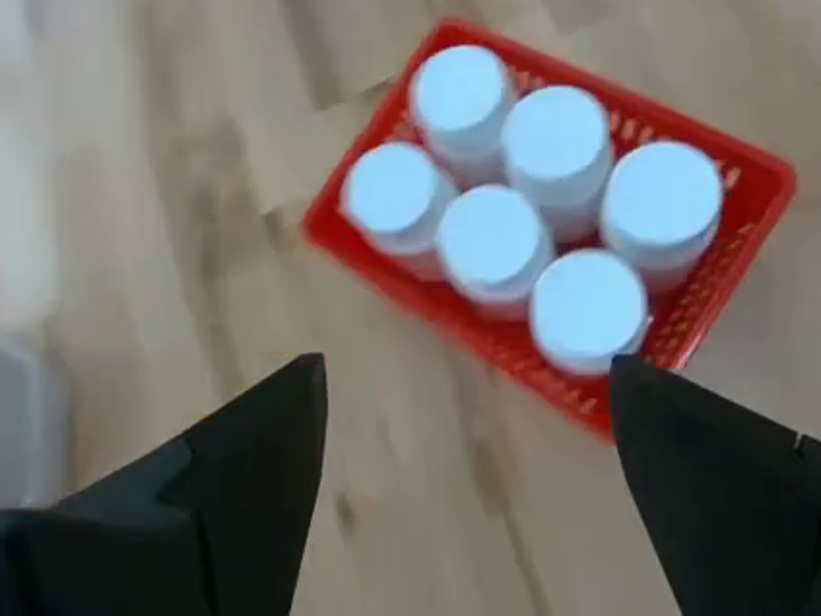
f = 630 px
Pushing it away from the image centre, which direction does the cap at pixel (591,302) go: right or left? right
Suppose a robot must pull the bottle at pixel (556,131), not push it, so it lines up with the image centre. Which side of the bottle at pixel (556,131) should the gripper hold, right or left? left
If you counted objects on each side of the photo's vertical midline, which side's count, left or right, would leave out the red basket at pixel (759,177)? left
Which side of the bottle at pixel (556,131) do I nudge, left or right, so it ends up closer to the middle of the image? right
